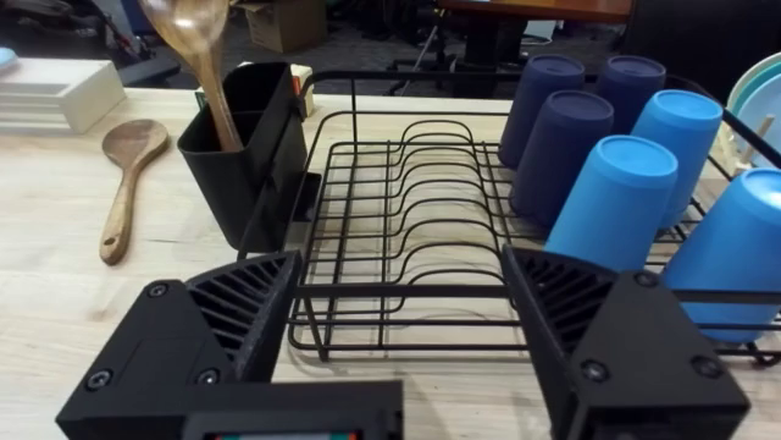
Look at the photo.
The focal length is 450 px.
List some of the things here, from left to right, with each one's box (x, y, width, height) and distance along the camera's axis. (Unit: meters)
1. white wooden box: [0, 59, 126, 75], 0.537 m
2. wooden spoon: [100, 120, 68, 145], 0.524 m
3. wooden spoon: [139, 0, 103, 152], 0.337 m
4. black utensil holder: [178, 62, 128, 190], 0.315 m
5. cardboard box: [234, 0, 93, 53], 3.108 m
6. black wire dish rack: [288, 71, 493, 296], 0.436 m
7. dark blue cup: [498, 55, 87, 115], 0.406 m
8. dark blue cup: [510, 90, 104, 137], 0.343 m
9. light blue cup: [544, 136, 133, 135], 0.302 m
10. dark blue cup: [596, 55, 70, 79], 0.406 m
11. light blue cup: [631, 90, 91, 139], 0.348 m
12. light blue cup: [663, 169, 118, 173], 0.281 m

